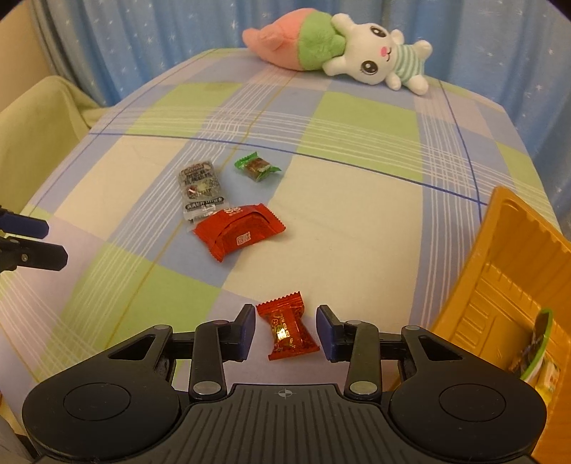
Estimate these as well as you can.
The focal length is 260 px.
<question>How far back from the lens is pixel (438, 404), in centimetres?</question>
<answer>About 4.6 centimetres.</answer>
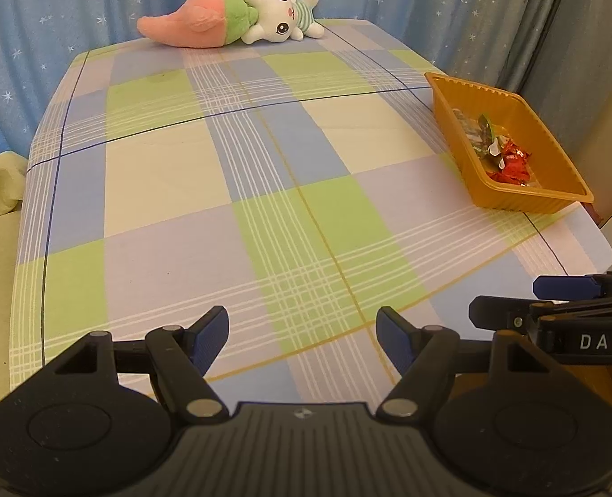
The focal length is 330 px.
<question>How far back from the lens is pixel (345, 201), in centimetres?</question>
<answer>About 37.3 centimetres.</answer>
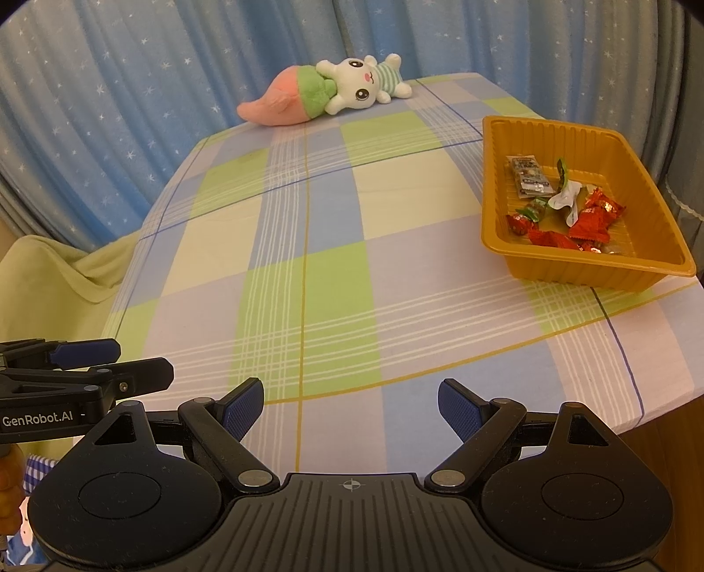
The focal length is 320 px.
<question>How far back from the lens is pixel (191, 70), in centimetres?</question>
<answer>About 66.2 centimetres.</answer>
